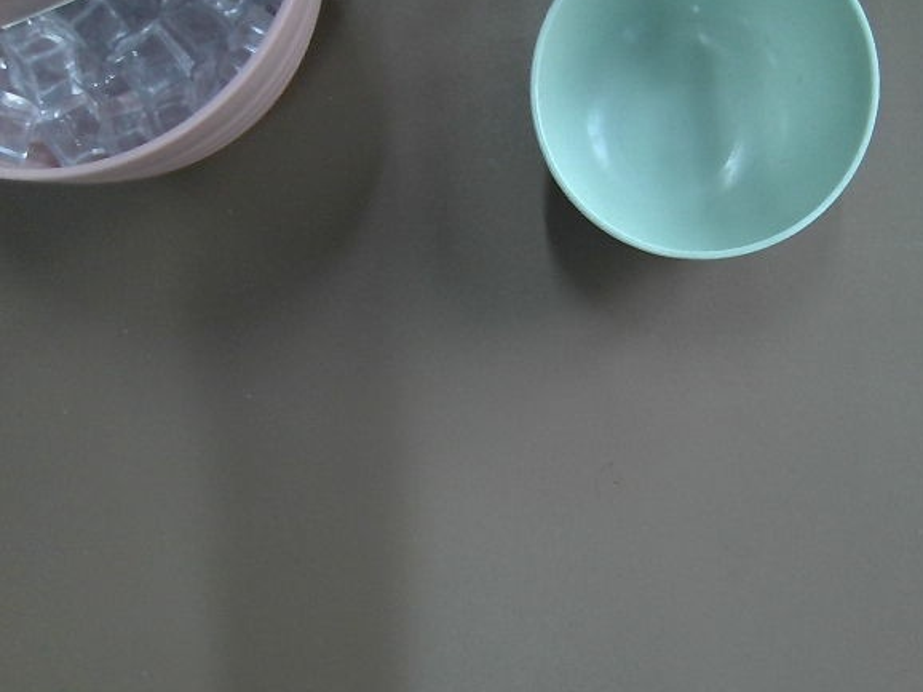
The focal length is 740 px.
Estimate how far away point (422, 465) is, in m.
0.353
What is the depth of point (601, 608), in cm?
35.3
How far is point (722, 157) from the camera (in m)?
0.340
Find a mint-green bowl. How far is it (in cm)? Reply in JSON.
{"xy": [705, 119], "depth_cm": 34.1}
